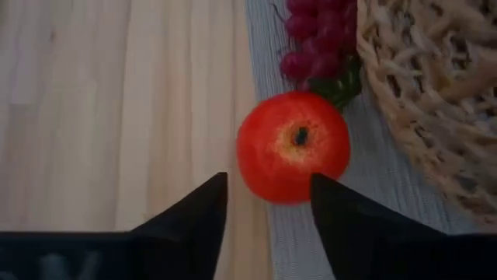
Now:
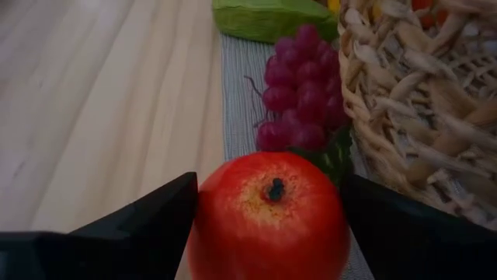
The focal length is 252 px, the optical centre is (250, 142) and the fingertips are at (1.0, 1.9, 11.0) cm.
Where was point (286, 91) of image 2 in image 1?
[306, 19]
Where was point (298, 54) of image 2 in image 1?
out of view
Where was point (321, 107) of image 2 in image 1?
[337, 37]
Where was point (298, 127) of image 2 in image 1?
[317, 57]
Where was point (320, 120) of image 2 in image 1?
[335, 49]
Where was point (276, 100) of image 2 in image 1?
[297, 29]
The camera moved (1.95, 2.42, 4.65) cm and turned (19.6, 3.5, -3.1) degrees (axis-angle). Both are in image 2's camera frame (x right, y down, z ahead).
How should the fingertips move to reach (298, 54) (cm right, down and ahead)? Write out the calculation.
Same point in image 1: out of view, so can't triangulate
Depth by eye ≈ 15.1 cm
Right of the camera = (x - centre x) * depth / focal length = (298 - 250) * 15.1 / 252 = 2.9 cm
Down from the camera = (y - centre y) * depth / focal length = (54 - 142) * 15.1 / 252 = -5.3 cm
Offset = (right, down, depth) - fingertips = (2.9, -5.3, 15.1) - (1.0, 1.9, 11.0) = (1.9, -7.2, 4.1) cm
Is that point where the fingertips would close? no
